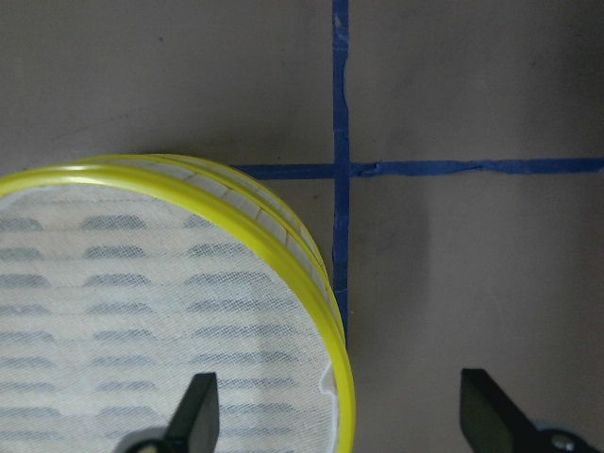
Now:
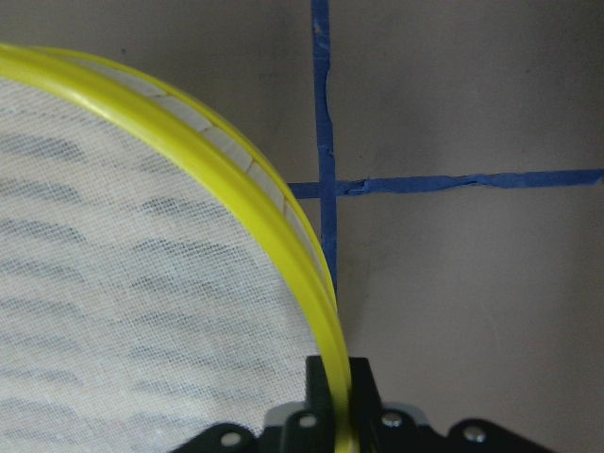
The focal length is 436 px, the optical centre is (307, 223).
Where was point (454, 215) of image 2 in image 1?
[461, 199]
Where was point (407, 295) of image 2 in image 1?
[415, 274]
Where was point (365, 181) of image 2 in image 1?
[377, 164]
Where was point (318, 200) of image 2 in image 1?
[332, 180]
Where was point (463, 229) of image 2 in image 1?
[470, 212]
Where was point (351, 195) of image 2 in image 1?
[363, 177]
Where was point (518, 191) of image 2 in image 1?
[523, 177]
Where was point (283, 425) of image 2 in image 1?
on the gripper
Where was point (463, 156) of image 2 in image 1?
[471, 142]
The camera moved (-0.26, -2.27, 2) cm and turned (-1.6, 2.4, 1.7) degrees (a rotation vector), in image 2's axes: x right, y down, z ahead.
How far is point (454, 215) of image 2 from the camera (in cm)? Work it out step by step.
Same point in image 1: (461, 199)
Lens distortion: small
Corrected for the turn = (461, 199) rotated by (1.6, -2.4, -1.7) degrees = (440, 183)
Parallax in y = 183 − 215 = -32 px
Pixels from centre = 183 − 223 = -40 px
Depth = (focal length × move down − pixels from centre × move ahead) / parallax = (436 × (-2.27) − (-40) × 2) / (-32) = (-989.72 − (-80)) / (-32) = -909.72 / (-32) = 28.4 cm
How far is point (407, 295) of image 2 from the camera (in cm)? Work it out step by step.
Same point in image 1: (415, 274)
Lens distortion: small
Corrected for the turn = (415, 274) rotated by (1.6, -2.4, -1.7) degrees = (397, 258)
Parallax in y = 258 − 295 = -37 px
Pixels from centre = 258 − 223 = 35 px
Depth = (focal length × move down − pixels from centre × move ahead) / parallax = (436 × (-2.27) − 35 × 2) / (-37) = (-989.72 − 70) / (-37) = -1059.72 / (-37) = 28.6 cm
